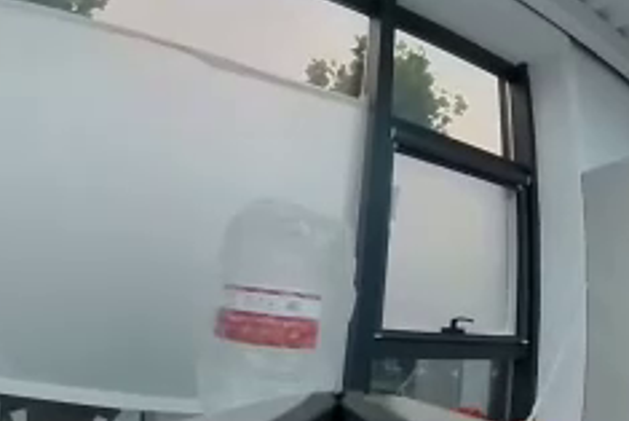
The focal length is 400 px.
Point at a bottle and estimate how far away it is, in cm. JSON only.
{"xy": [277, 325], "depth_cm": 68.2}
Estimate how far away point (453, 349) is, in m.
1.539
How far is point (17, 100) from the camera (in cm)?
110.6
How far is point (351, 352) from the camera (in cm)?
134.0
